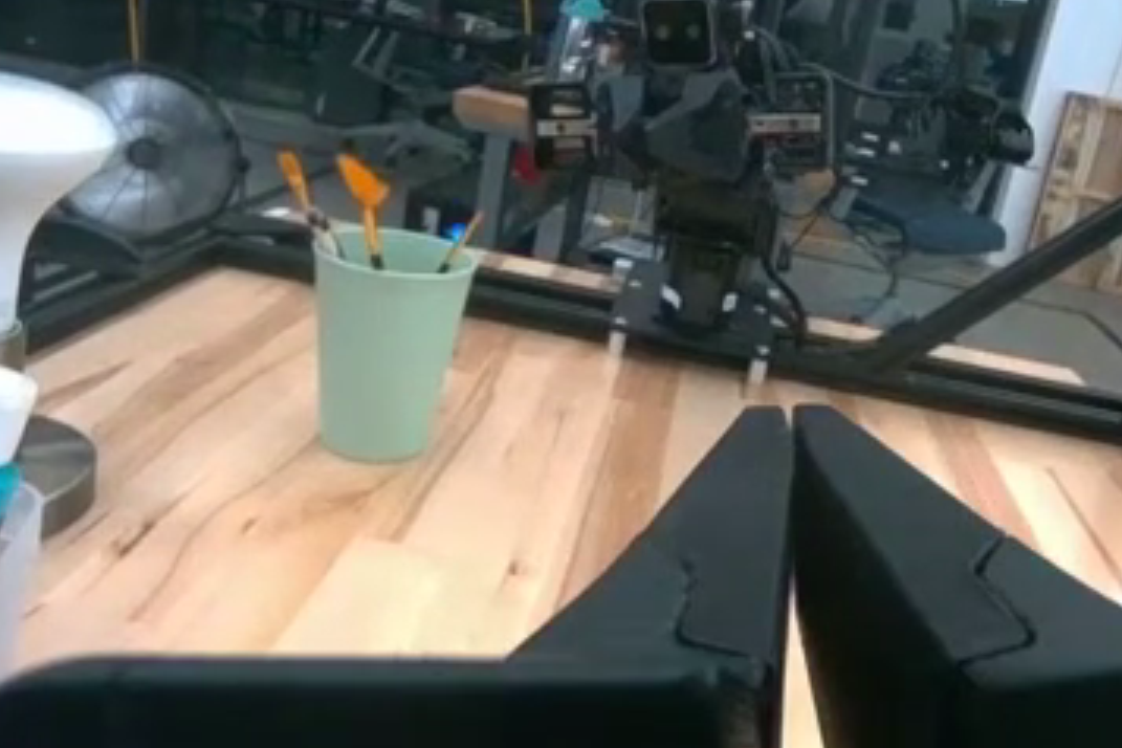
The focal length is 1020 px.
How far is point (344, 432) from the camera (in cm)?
52.1
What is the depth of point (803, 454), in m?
0.091
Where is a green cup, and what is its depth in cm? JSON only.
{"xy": [394, 306], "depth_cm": 49.3}
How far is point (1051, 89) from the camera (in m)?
4.545
